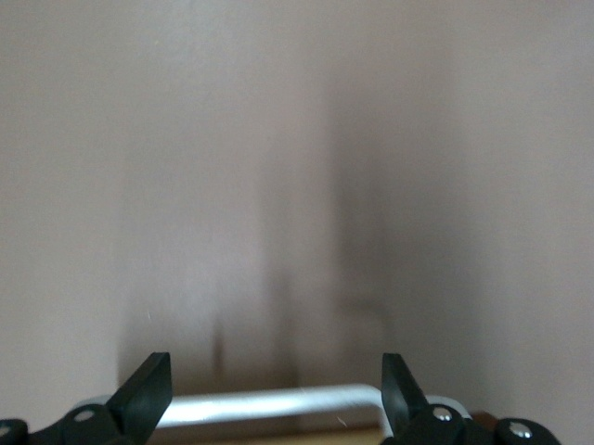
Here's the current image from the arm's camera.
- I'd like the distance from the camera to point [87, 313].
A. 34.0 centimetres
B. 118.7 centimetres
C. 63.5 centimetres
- A
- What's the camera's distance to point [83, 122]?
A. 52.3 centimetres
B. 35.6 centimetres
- B
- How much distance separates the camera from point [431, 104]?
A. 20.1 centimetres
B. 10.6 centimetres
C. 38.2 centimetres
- C
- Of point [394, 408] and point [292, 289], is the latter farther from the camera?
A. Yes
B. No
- A
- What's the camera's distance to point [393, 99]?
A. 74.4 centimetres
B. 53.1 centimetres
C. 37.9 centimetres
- C
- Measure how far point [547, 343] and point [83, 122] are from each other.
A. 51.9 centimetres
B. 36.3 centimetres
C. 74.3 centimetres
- A
